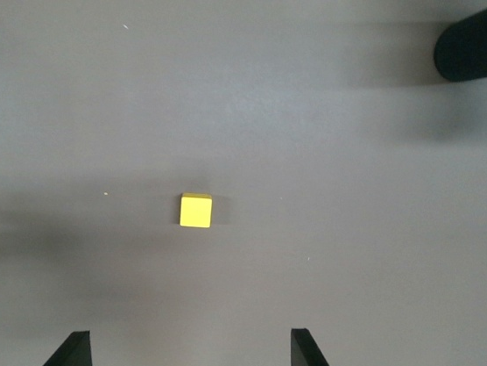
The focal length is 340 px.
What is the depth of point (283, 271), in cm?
63.7
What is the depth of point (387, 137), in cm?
58.4
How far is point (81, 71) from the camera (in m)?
0.55
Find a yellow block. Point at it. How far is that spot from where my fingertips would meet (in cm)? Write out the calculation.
Where the fingertips would meet: at (191, 335), depth: about 16.4 cm
Yellow block: at (195, 204), depth: about 55.7 cm
Ahead = object depth - fingertip depth = 55.7 - 16.4 = 39.3 cm
Right of the fingertips: about -1.9 cm
Down from the fingertips: about -7.3 cm
Total distance = sqrt(ahead^2 + right^2 + down^2) = sqrt(39.3^2 + (-1.9)^2 + (-7.3)^2) = 40.0 cm
